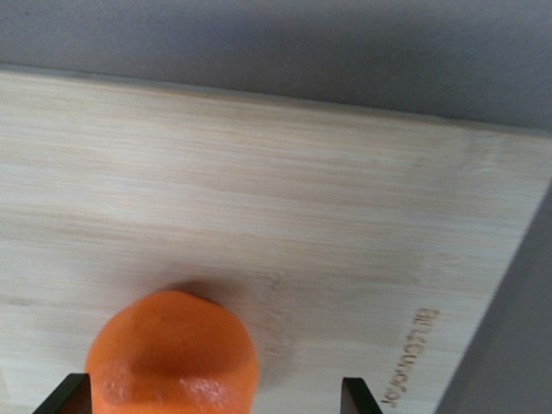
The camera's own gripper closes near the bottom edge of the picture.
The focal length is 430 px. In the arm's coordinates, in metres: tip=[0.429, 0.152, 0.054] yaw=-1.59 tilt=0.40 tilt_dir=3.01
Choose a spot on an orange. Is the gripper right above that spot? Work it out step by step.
Orange: pixel (172, 367)
Going straight down, the gripper lands at: (216, 400)
Gap right in the image ≈ -0.015 m
Gap up in the image ≈ 0.017 m
Image right, in the arm's axes = (cos(yaw), sin(yaw)) = (cos(-1.59), sin(-1.59)) = (-0.019, -1.000)
Image up, in the arm's axes = (-sin(yaw), cos(yaw)) = (1.000, -0.019)
Move = gap right × image right + gap up × image up = -0.015 × (-0.019, -1.000) + 0.017 × (1.000, -0.019) = (0.017, 0.015) m
Target = tip + move = (0.429, 0.152) + (0.017, 0.015) = (0.446, 0.167) m
Distance to move = √(0.017² + 0.015²) = 0.023 m
Lined up (within 0.02 m)? 0.023 ≥ 0.02, so no
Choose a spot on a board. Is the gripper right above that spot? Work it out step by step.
Board: pixel (357, 232)
Going straight down, the gripper lands at: (216, 400)
Gap right in the image ≈ 0.058 m
Gap up in the image ≈ 0.049 m
Image right, in the arm's axes = (cos(yaw), sin(yaw)) = (cos(-1.59), sin(-1.59)) = (-0.019, -1.000)
Image up, in the arm's axes = (-sin(yaw), cos(yaw)) = (1.000, -0.019)
Move = gap right × image right + gap up × image up = 0.058 × (-0.019, -1.000) + 0.049 × (1.000, -0.019) = (0.048, -0.059) m
Target = tip + move = (0.429, 0.152) + (0.048, -0.059) = (0.477, 0.093) m
Distance to move = √(0.048² + (-0.059)²) = 0.076 m
Lined up (within 0.02 m)? 0.076 ≥ 0.02, so no
